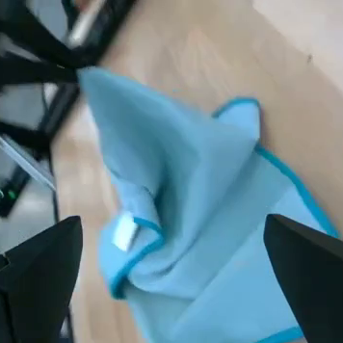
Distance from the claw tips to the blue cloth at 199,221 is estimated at 15.4 centimeters.
